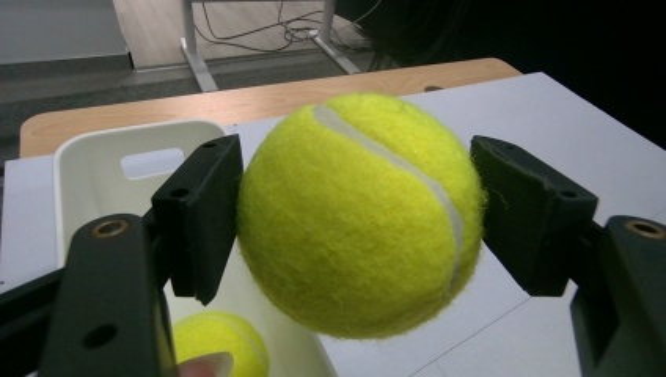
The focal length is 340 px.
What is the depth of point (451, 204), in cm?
8.2
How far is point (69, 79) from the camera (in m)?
1.497
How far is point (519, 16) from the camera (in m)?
1.311
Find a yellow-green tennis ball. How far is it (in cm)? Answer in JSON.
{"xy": [362, 212], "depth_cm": 7.7}
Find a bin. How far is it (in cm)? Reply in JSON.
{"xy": [95, 181], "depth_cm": 22.7}
